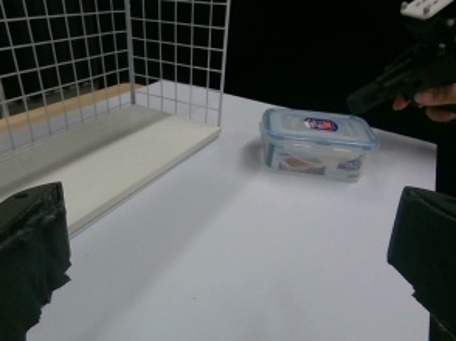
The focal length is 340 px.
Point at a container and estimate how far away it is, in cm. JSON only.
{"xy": [318, 143], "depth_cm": 36.6}
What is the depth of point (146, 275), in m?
0.253
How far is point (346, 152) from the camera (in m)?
0.367
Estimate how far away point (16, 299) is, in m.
0.070
